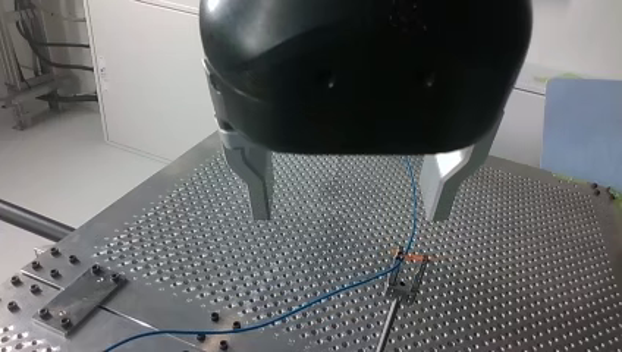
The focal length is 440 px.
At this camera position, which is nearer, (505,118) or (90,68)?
(505,118)

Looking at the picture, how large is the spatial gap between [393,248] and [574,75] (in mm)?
1103

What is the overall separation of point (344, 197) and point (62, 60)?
2.031 m

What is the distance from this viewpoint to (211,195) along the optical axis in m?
0.748

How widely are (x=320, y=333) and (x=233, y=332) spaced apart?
4.09 inches

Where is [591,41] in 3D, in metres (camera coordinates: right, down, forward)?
(0.837, -0.450, 1.354)

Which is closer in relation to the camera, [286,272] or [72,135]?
[286,272]

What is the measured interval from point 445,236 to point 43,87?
217.2cm

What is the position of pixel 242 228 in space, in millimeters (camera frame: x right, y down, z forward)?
(-114, 59, 691)

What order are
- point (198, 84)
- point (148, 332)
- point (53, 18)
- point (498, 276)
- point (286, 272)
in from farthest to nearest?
1. point (53, 18)
2. point (198, 84)
3. point (498, 276)
4. point (286, 272)
5. point (148, 332)

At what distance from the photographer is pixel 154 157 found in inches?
80.75

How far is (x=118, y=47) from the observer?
1808 millimetres

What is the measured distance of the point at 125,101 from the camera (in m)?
1.941

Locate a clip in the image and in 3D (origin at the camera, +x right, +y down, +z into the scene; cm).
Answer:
(405,273), at (9.2, 8.6, 45.8)

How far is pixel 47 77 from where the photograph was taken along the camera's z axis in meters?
2.203

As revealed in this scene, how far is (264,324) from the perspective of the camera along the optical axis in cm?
54.2

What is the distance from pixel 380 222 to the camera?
29.52 inches

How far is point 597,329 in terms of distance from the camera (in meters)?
0.609
